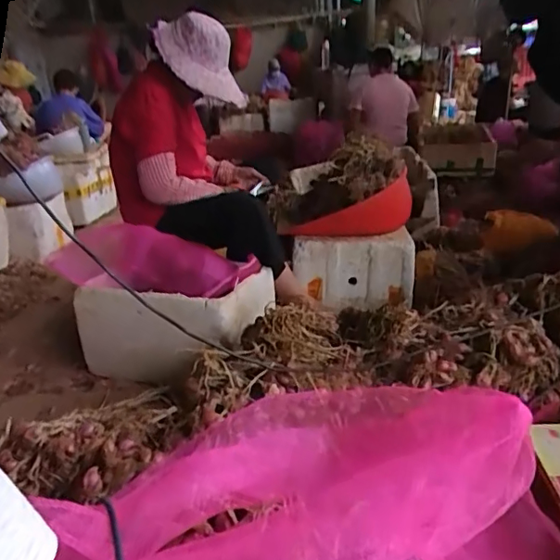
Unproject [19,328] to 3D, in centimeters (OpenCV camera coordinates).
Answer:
(-92.1, 17.2, 184.9)

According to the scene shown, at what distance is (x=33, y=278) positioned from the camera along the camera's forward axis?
7.269 feet

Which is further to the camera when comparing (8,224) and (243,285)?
(8,224)

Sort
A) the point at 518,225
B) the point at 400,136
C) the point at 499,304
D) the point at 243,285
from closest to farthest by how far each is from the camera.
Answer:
1. the point at 499,304
2. the point at 243,285
3. the point at 518,225
4. the point at 400,136

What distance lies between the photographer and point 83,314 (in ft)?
4.667

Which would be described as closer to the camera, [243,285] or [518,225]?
[243,285]

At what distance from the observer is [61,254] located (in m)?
1.492

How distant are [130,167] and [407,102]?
1.422m

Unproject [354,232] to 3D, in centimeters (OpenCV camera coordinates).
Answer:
(23.1, -14.7, 161.9)

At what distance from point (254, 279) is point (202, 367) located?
1.484 ft

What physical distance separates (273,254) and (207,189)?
307 millimetres

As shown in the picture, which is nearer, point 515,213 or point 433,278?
point 433,278

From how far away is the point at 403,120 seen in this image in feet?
8.577

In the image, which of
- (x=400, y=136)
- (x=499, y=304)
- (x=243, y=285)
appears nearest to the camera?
(x=499, y=304)

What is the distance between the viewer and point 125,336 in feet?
4.458

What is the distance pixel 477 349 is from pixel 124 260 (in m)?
0.962

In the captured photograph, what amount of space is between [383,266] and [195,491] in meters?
1.232

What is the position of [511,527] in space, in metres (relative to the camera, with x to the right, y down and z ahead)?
(0.315, 0.336, 0.713)

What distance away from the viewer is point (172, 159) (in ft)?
5.185

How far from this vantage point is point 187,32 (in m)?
1.487

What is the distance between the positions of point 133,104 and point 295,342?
0.885 meters

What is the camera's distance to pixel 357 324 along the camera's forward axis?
1.119m

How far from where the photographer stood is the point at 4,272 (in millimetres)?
2062
